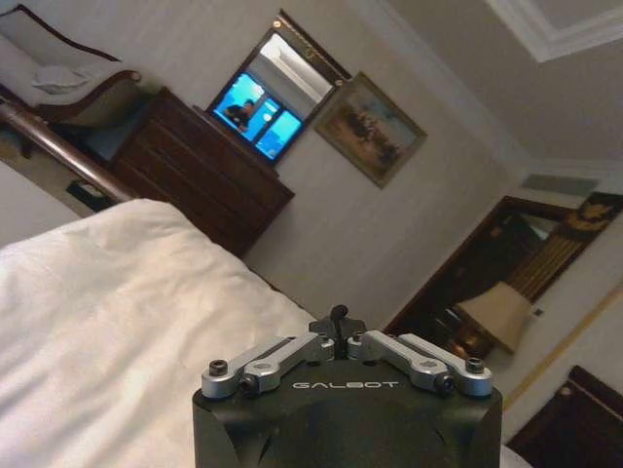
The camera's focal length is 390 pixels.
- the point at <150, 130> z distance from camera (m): 2.61
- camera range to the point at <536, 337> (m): 2.32
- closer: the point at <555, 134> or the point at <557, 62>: point at <557, 62>
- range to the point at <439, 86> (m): 3.28
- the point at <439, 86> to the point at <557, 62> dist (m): 1.11
